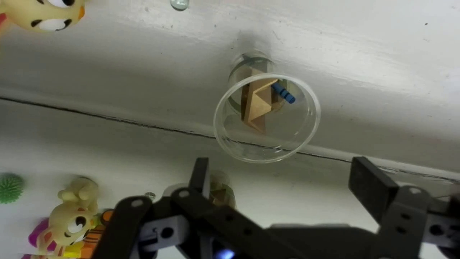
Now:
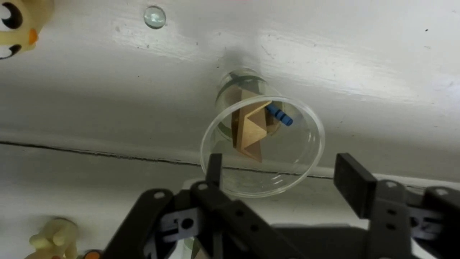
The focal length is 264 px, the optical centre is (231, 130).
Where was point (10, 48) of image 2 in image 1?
[64, 22]
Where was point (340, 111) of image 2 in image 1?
[341, 95]
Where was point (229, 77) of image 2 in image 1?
[241, 58]
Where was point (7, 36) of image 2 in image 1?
[63, 11]
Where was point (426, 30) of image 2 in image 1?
[425, 24]
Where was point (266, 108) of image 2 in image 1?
[272, 86]
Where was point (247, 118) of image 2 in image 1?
[255, 93]
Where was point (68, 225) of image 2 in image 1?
[90, 183]
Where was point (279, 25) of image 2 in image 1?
[289, 12]
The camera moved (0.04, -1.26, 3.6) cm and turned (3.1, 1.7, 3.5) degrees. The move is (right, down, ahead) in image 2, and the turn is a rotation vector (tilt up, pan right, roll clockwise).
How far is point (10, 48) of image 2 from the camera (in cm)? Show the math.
Match in image 1: (64, 22)
Lens distortion: small
Corrected for the turn = (64, 22) rotated by (-3.1, -1.7, -3.5) degrees = (50, 47)
Parallax in x = 50 − 10 = 40 px
Pixels from centre = 50 − 231 = -181 px
Depth = (focal length × move right − pixels from centre × move ahead) / parallax = (264 × 0.04 − (-181) × 3.6) / 40 = (10.56 − (-651.6)) / 40 = 662.16 / 40 = 16.6 cm
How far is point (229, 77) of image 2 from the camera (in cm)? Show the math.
Match in image 1: (241, 58)
Lens distortion: small
Corrected for the turn = (241, 58) rotated by (-3.1, -1.7, -3.5) degrees = (229, 73)
Parallax in y = 73 − 77 = -4 px, too small to triangulate
Estimated depth ≈ 27.9 cm
